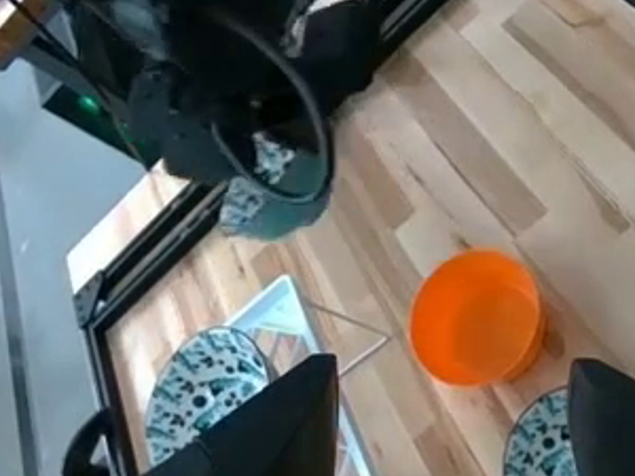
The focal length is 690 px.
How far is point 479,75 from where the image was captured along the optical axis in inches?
28.31

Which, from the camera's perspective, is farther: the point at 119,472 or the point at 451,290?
the point at 119,472

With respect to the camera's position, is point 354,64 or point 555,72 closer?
point 354,64

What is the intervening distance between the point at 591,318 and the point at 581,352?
0.030 m

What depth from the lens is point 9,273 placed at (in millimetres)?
2811

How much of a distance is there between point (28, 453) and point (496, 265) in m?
2.123

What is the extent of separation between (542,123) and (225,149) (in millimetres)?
364

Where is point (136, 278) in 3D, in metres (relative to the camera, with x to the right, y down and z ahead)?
(-0.231, 0.054, 0.922)

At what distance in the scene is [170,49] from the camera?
0.352 metres

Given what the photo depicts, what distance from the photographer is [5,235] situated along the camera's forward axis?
2.957 meters

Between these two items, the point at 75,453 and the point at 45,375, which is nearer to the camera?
the point at 75,453

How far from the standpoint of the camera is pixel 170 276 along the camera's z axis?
0.909 m

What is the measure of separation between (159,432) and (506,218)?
353mm

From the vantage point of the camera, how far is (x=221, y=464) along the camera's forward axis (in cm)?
6.9

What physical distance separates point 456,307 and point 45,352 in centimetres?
214.4

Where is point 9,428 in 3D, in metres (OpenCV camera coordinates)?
(-1.027, 0.646, 2.410)

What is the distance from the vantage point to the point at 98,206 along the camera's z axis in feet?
8.573

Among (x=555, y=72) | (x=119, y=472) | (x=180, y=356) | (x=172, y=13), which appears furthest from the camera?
(x=119, y=472)

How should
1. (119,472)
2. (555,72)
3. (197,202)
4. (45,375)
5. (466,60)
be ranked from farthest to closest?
(45,375), (197,202), (119,472), (466,60), (555,72)

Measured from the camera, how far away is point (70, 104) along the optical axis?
2.134m

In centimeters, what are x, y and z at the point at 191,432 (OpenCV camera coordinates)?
(-9.3, 14.7, 52.2)

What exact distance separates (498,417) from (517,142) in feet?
0.873

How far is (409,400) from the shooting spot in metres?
0.618
